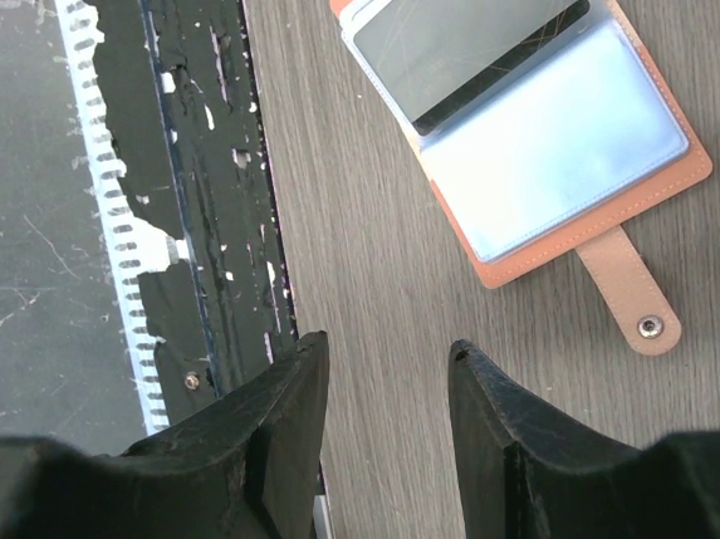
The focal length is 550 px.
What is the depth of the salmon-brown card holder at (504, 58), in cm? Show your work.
Actual size ≈ 10.2 cm
Opposite edges: (441, 203), (663, 77)
Size in the image = √((663 - 441)² + (203 - 77)²) = 255 px
Depth = focal length × actual size / size in the image = 550 × 10.2 / 255 = 22.0 cm
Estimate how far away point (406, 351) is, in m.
0.28
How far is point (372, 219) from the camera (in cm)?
27.6
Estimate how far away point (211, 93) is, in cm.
29.6
